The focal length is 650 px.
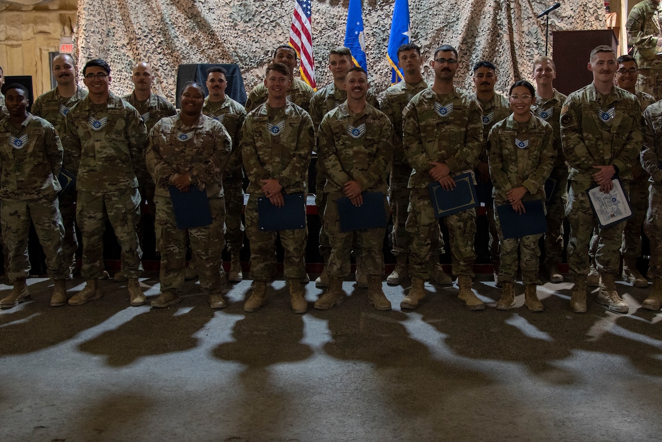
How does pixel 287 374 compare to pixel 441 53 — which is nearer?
pixel 287 374

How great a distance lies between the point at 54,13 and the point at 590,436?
1325 centimetres

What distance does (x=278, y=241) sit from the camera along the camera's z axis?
205 inches

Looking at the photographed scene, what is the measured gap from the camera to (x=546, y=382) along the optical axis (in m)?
3.12

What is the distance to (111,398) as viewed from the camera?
10.0 feet

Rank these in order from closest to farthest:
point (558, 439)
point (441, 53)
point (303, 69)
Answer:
point (558, 439), point (441, 53), point (303, 69)

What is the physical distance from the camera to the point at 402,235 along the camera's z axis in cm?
469

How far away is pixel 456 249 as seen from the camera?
422 centimetres

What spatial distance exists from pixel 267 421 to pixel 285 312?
144cm

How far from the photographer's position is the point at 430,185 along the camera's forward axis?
13.5 ft

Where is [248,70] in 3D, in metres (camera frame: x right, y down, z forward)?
(-0.90, -1.65, 7.07)

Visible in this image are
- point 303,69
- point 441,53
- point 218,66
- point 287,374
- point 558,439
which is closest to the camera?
point 558,439

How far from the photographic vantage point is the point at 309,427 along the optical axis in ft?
8.97

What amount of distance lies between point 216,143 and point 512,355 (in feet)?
7.25

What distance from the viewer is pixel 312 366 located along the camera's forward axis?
3.35 meters

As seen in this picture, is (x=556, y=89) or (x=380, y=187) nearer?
(x=380, y=187)

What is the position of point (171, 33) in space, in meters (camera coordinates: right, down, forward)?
(-1.71, -2.02, 6.94)

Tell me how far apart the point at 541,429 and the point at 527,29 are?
508 cm

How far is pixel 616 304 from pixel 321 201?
207 centimetres

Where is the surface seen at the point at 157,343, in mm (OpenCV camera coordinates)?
(-978, 688, 3726)

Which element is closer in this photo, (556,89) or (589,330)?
(589,330)

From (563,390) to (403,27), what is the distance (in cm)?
464

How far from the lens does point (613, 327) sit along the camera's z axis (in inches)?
151
